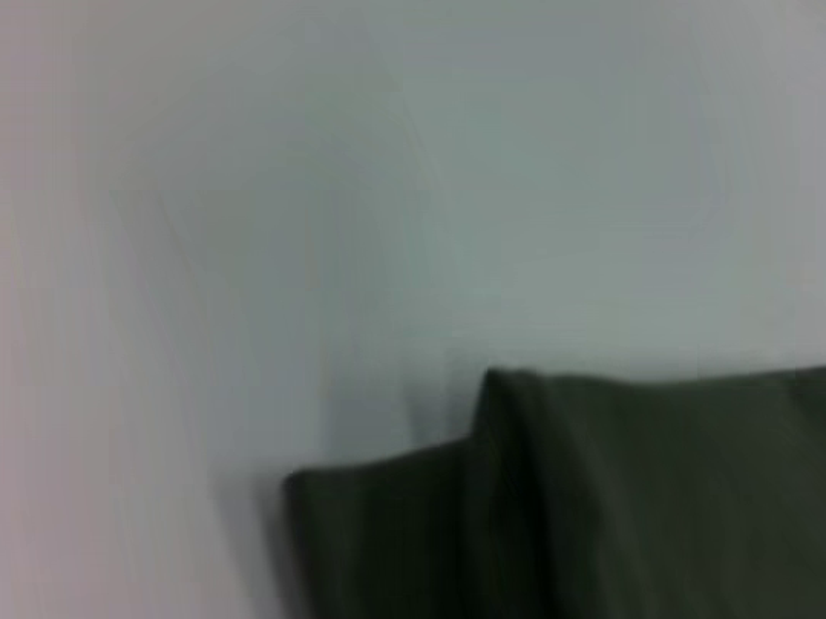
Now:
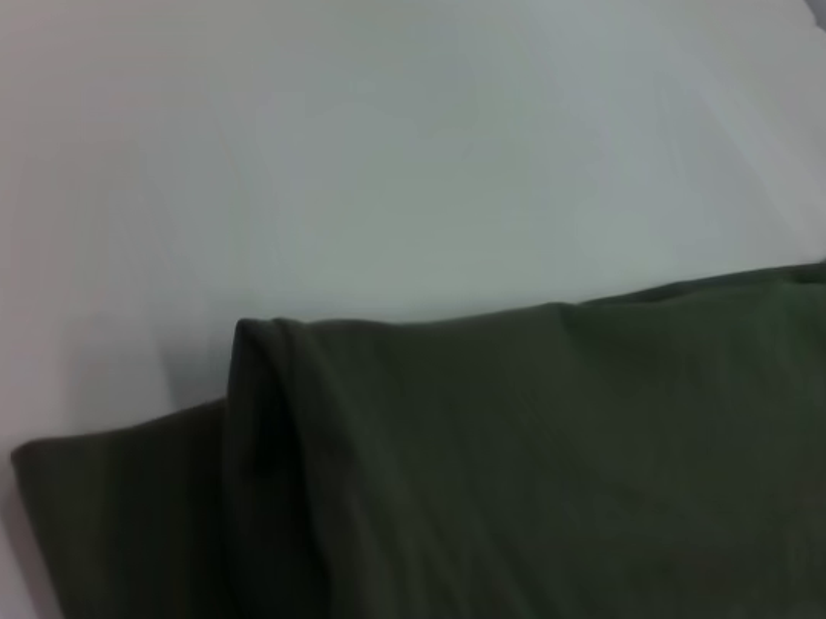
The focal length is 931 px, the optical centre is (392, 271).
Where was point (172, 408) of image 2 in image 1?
[413, 444]
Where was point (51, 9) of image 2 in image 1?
[308, 51]
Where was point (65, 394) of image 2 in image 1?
[321, 423]
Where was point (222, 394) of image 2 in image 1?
[462, 437]
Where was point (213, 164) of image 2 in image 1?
[448, 204]
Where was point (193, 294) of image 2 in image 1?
[431, 332]
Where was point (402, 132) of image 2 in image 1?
[622, 177]
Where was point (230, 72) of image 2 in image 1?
[463, 113]
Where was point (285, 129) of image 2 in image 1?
[513, 171]
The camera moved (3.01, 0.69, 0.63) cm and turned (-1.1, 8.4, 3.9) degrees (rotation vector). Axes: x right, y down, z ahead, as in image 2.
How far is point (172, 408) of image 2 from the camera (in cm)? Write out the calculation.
Same point in image 1: (413, 444)
Lens distortion: small
Without the rotation = (413, 444) rotated by (1.1, -8.4, -3.9) degrees = (287, 429)
Disparity in x = 287 − 172 = 115 px
Pixels from centre = 287 − 392 = -105 px
Depth = (focal length × move right − pixels from centre × move ahead) / disparity = (931 × 3.01 − (-105) × 0.63) / 115 = (2802.31 − (-66.15)) / 115 = 2868.46 / 115 = 24.9 cm
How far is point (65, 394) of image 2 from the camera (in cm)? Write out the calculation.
Same point in image 1: (321, 423)
Lens distortion: small
Without the rotation = (321, 423) rotated by (1.1, -8.4, -3.9) degrees = (192, 417)
Disparity in x = 192 − 65 = 127 px
Pixels from centre = 192 − 392 = -200 px
Depth = (focal length × move right − pixels from centre × move ahead) / disparity = (931 × 3.01 − (-200) × 0.63) / 127 = (2802.31 − (-126)) / 127 = 2928.31 / 127 = 23.1 cm
